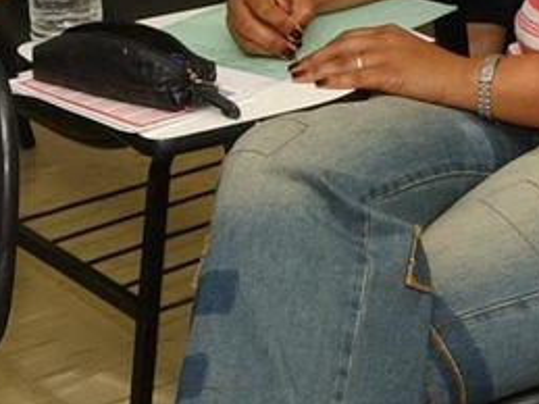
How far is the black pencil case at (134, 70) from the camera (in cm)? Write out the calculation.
Endpoints: (31, 67), (236, 104)
Actual span: about 20.7 cm
Span in the image = sqrt((236 - 31)^2 + (104 - 67)^2) = 208 px
Focal length: about 2250 px
Distance = focal length * actual span / span in the image = 2250 * 20.7 / 208 = 223.9 cm
